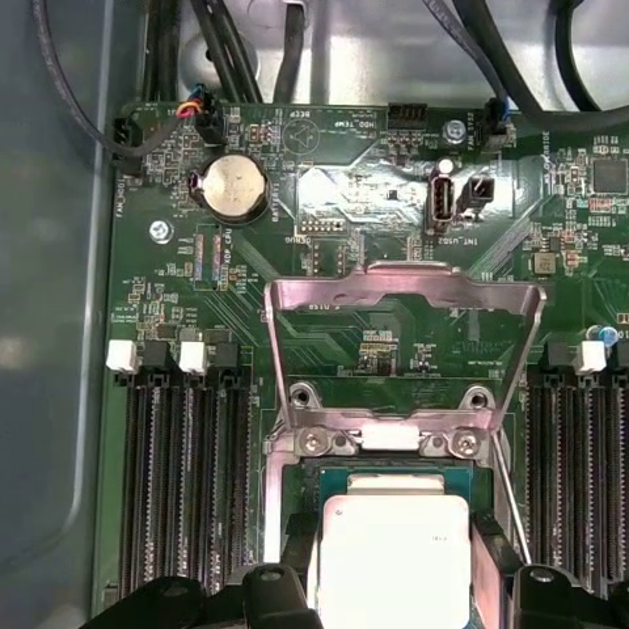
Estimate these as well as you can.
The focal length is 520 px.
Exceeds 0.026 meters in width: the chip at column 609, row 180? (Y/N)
N
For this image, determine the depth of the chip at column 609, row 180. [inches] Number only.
6.7
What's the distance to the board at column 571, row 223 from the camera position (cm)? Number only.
16.9
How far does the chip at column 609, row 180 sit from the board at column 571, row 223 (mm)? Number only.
19
